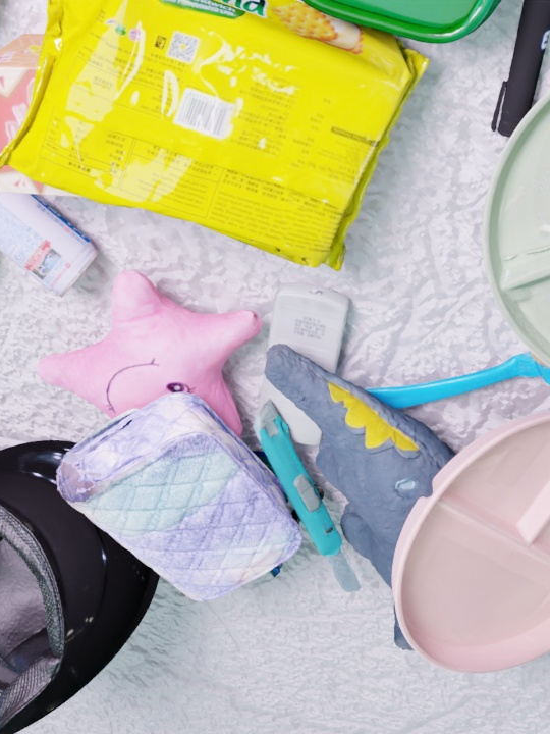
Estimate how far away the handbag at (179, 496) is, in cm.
77.8
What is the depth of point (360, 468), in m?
0.72
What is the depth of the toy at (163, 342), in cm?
77.4
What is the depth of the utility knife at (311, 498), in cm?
79.3
